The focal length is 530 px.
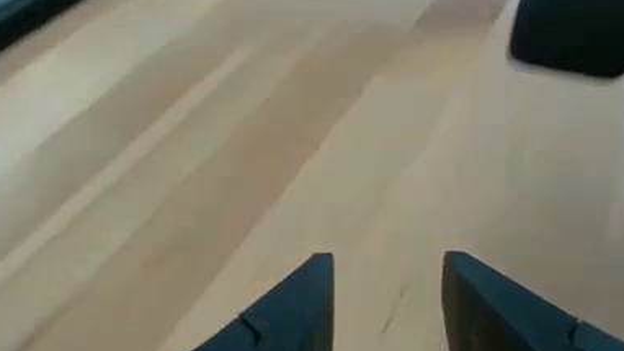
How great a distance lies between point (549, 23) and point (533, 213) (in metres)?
0.106

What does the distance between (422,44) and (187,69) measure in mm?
151

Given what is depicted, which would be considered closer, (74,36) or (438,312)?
(438,312)

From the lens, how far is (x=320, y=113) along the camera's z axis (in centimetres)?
30.1

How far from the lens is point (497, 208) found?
24.5 cm

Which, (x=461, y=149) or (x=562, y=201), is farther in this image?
(x=461, y=149)

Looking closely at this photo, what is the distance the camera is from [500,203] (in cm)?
24.7

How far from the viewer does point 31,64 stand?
35.7 centimetres

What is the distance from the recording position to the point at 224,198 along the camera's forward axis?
262mm

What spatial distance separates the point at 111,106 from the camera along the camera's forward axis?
32.0 cm

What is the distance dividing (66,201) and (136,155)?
42mm

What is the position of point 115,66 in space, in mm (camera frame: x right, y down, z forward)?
(-128, -71, 349)

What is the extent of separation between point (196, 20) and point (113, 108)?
102 millimetres

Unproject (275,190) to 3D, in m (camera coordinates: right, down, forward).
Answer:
(-0.018, 0.007, 0.263)

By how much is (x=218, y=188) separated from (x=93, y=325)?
0.280ft

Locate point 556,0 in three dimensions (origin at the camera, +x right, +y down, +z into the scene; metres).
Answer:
(0.074, -0.053, 0.160)

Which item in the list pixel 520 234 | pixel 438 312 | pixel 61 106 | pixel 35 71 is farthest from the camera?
pixel 35 71

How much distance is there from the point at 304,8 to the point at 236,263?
220mm

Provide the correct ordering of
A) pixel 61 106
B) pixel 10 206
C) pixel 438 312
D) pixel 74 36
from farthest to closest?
1. pixel 74 36
2. pixel 61 106
3. pixel 10 206
4. pixel 438 312

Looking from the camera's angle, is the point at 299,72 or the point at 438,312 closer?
the point at 438,312

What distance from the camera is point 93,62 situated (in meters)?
0.353

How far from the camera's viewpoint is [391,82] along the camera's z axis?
0.317 meters

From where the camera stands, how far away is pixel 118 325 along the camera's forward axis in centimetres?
21.7
